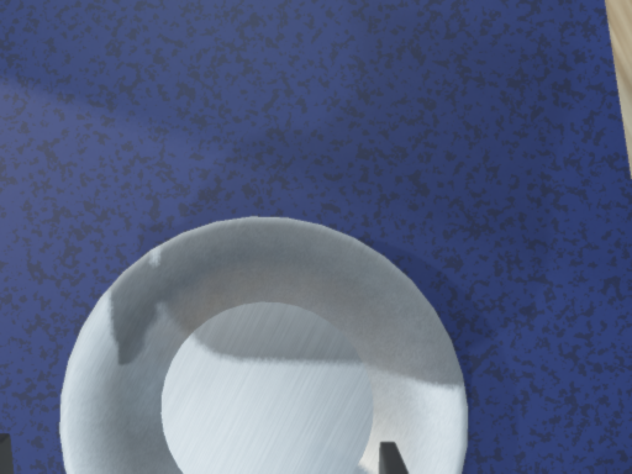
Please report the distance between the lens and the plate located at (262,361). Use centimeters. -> Roughly 20.6 cm
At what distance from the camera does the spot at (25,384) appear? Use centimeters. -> Roughly 21.2 cm
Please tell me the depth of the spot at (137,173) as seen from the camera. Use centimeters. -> Roughly 21.2 cm
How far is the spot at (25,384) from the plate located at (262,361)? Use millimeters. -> Roughly 97 mm
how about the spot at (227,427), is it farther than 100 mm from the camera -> Yes
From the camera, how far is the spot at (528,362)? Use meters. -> Roughly 0.208 m
